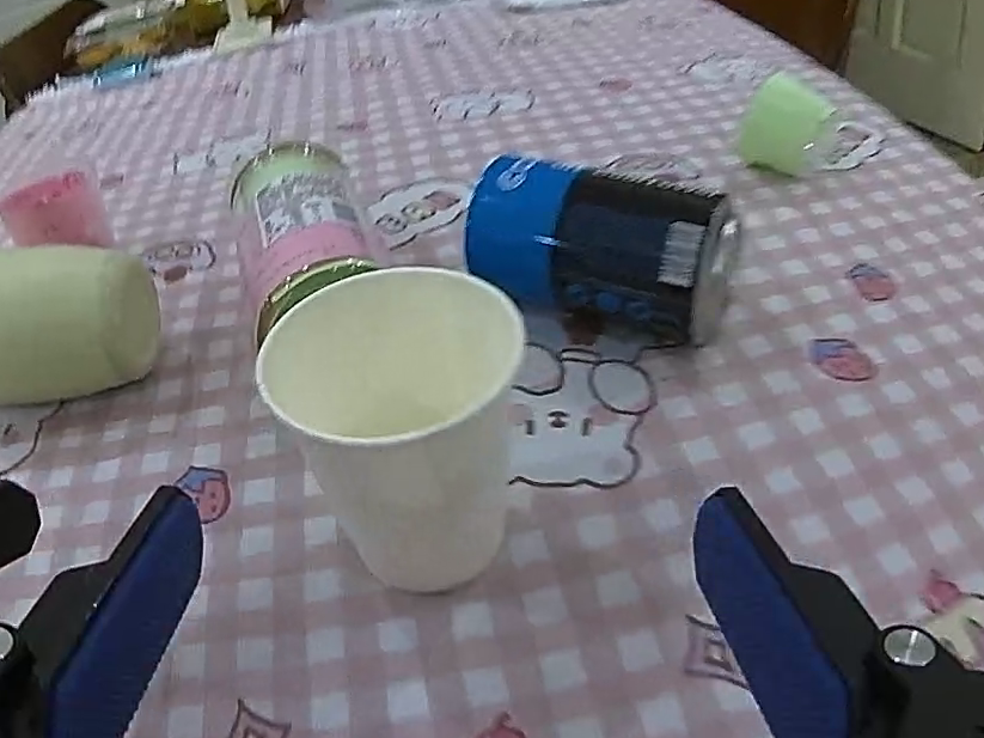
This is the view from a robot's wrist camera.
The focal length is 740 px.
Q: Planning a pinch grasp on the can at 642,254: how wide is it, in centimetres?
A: Around 6.0 cm.
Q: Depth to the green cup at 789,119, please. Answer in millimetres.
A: Around 390 mm.
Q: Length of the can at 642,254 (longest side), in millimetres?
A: Around 115 mm.
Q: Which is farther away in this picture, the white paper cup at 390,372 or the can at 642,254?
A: The can.
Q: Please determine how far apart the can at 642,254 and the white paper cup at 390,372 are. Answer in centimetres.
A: Around 11.8 cm.
